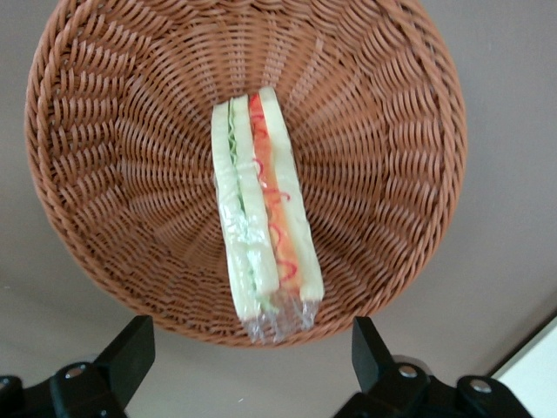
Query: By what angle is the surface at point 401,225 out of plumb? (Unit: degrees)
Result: 29
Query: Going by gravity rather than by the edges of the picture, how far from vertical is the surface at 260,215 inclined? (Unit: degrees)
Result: 42
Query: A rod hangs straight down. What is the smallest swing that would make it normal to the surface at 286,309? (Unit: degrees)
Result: 21
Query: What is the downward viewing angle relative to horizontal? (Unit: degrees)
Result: 69
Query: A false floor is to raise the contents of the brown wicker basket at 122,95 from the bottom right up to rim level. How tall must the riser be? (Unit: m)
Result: 0.043
